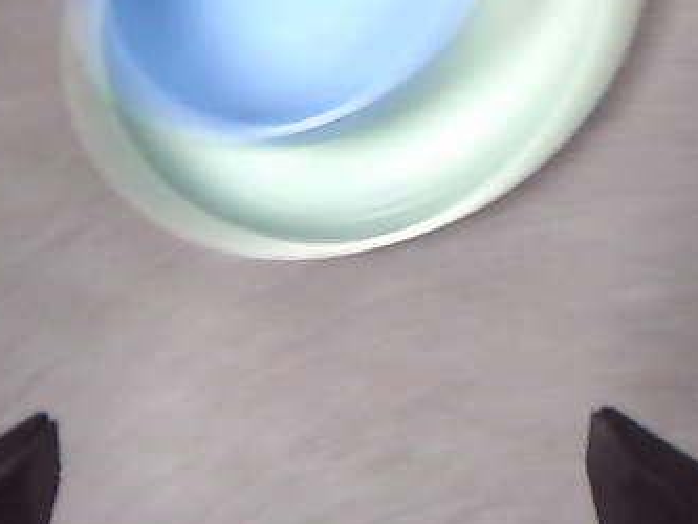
Let me know the depth of the spot at 265,133. No need to be exact.
0.33 m from the camera.
Let me know the depth of the spot at 1,143. No need to be exact.
0.38 m from the camera.
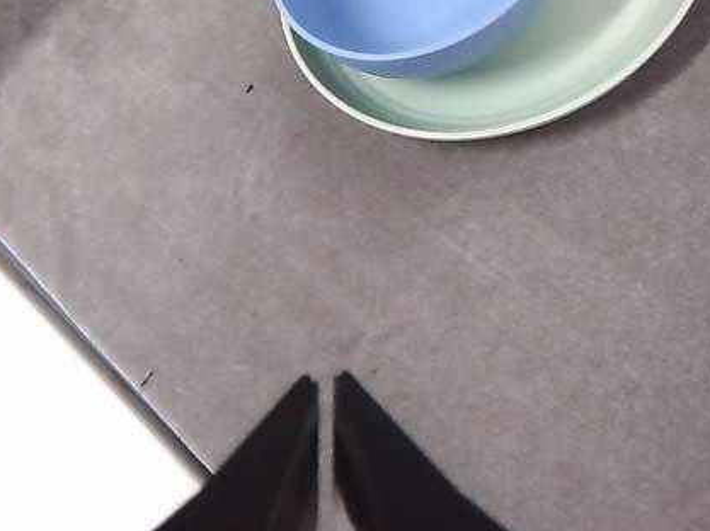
Let me know the depth of the spot at 620,397. No need to be exact.
0.30 m from the camera.
Let me know the depth of the spot at 687,51. No need to be exact.
0.33 m from the camera.
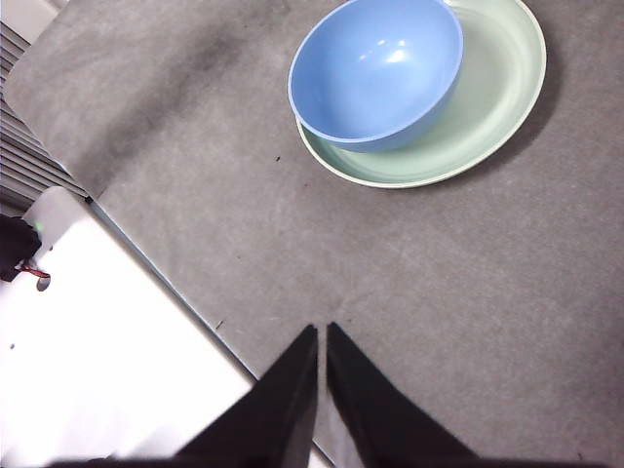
Let me know the depth of the spot at 205,401. No need to be exact.
0.35 m from the camera.
Let me know the depth of the bowl at 375,71. No need to be exact.
0.39 m from the camera.
